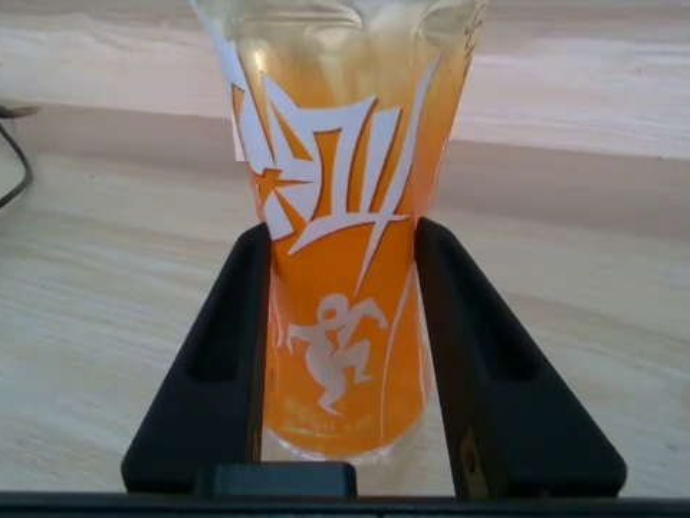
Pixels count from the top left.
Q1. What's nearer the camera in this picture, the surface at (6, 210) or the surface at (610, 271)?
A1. The surface at (610, 271)

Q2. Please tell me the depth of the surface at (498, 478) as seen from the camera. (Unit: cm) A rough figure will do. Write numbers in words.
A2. Seven centimetres

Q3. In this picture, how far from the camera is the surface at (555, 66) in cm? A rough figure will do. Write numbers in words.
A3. Thirty-nine centimetres

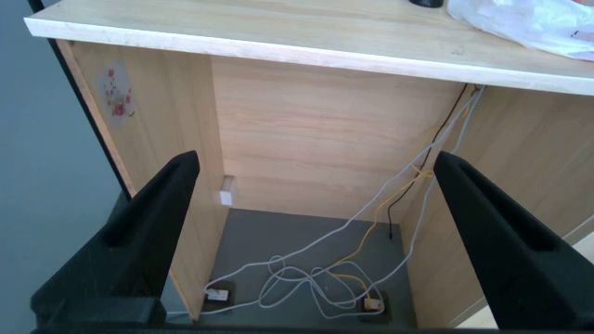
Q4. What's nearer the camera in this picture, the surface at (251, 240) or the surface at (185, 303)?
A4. The surface at (185, 303)

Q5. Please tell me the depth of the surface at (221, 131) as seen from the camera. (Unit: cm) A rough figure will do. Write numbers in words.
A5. One hundred five centimetres

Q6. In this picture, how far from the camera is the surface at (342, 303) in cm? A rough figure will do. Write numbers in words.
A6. One hundred twelve centimetres

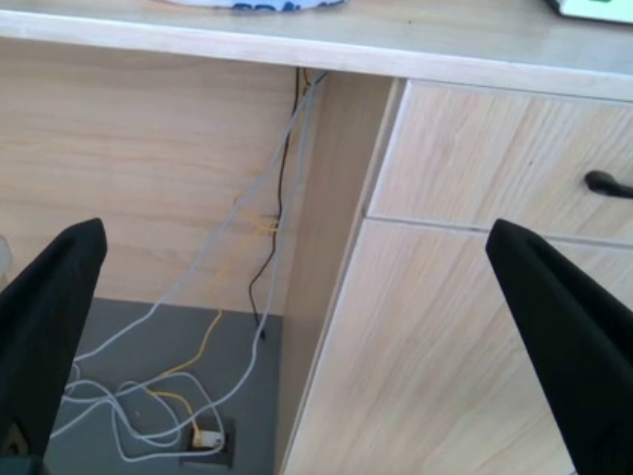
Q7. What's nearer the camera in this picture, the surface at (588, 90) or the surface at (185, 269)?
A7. The surface at (588, 90)

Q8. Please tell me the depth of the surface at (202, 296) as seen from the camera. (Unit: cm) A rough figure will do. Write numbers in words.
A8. One hundred thirty-one centimetres

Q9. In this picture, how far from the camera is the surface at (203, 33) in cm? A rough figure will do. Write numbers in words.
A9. Thirty-three centimetres

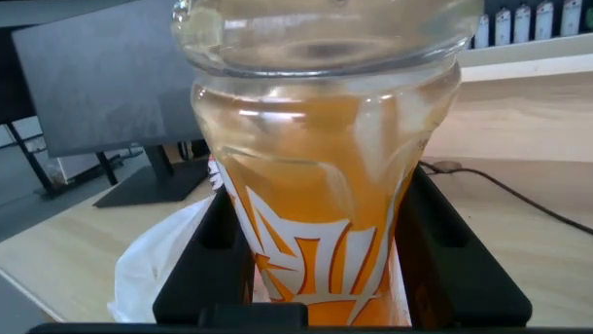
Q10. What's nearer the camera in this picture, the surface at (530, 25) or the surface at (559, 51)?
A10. The surface at (559, 51)

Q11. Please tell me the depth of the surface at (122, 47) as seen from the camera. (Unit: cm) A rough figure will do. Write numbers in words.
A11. Sixty-five centimetres

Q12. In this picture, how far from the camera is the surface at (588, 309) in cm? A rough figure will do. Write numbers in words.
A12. Twenty-eight centimetres

